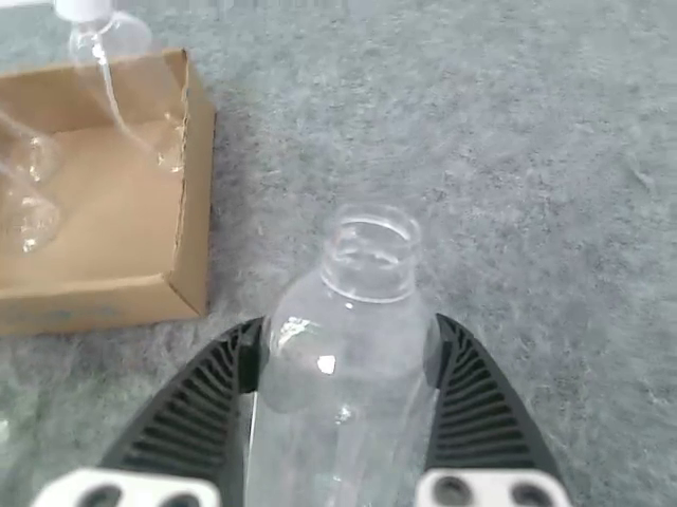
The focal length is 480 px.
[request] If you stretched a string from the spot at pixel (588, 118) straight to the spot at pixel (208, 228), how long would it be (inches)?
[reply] 9.9
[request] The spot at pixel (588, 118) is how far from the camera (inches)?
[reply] 12.2
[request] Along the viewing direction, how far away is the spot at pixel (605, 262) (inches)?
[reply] 10.3
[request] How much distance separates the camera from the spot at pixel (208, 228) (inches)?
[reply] 11.4
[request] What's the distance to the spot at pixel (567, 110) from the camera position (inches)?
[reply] 12.4
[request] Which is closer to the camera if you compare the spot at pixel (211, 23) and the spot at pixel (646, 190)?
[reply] spot at pixel (646, 190)
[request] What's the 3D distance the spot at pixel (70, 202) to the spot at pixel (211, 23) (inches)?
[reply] 7.4
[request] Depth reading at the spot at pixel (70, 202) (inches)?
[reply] 12.2
